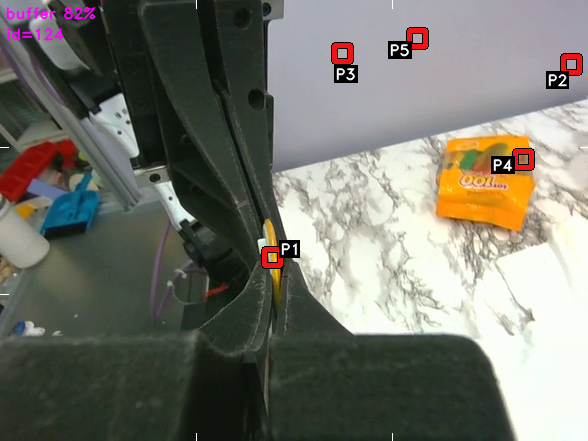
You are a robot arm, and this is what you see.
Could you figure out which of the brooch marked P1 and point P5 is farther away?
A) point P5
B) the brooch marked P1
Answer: A) point P5
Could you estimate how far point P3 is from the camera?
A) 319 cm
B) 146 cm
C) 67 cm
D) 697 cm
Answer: C) 67 cm
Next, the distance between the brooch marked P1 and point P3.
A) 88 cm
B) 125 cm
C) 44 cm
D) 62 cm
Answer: D) 62 cm
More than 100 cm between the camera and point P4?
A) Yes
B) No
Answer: B) No
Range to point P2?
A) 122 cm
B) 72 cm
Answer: B) 72 cm
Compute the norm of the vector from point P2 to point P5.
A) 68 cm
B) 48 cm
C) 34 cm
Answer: C) 34 cm
